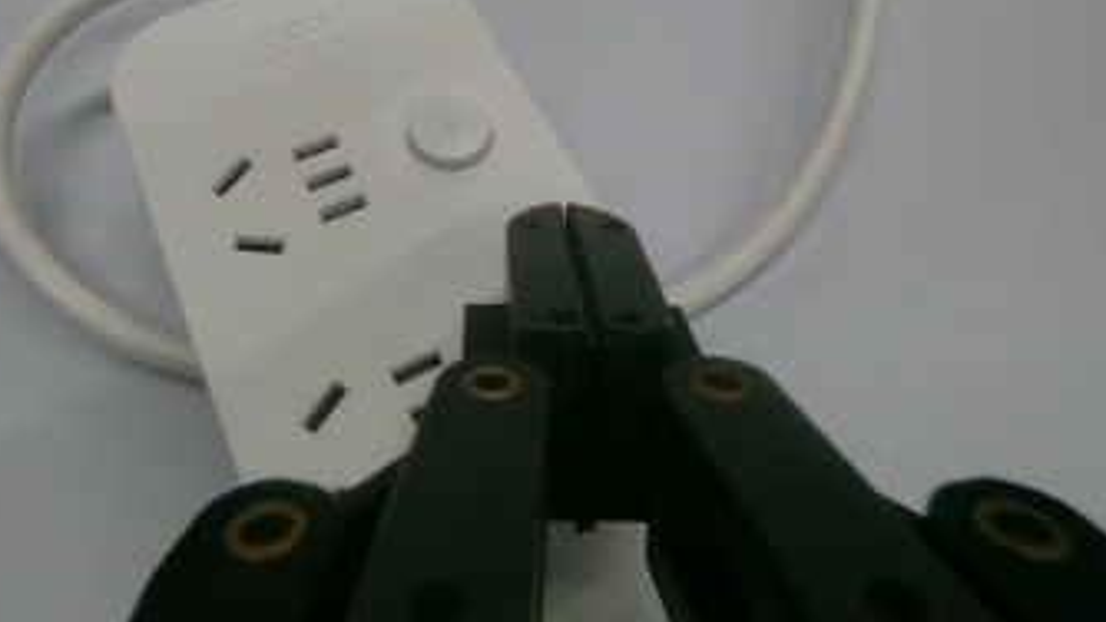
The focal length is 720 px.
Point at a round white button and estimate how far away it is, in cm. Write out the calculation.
Pixel: (448, 133)
Opposite edges: (408, 132), (491, 132)
Size in the image = 491 - 408 = 83 px
Physical size ~ 1.4 cm
Depth = focal length * physical size / size in the image = 720 * 1.4 / 83 = 12.1 cm
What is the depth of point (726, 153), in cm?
17.4
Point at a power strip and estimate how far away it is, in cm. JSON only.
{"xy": [319, 213], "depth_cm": 11.7}
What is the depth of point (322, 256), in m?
0.114
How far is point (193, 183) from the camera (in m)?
0.118
